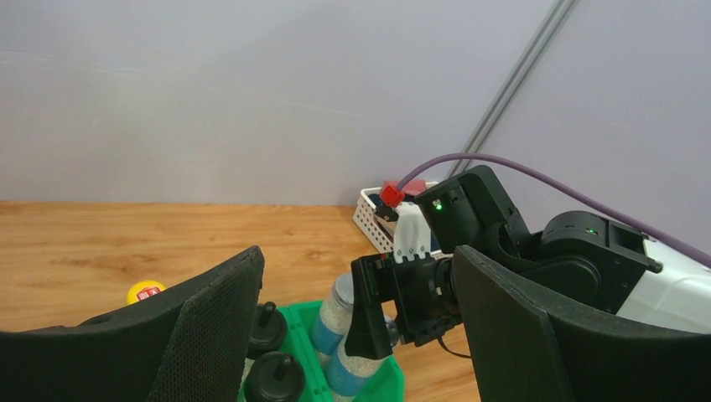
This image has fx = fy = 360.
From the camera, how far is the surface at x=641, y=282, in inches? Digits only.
9.5
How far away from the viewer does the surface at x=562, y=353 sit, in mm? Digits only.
74
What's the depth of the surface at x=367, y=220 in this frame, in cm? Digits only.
80.2
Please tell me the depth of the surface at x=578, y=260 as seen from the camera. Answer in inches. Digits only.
9.9
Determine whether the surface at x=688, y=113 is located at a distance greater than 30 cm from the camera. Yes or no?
yes
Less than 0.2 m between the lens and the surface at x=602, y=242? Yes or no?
no
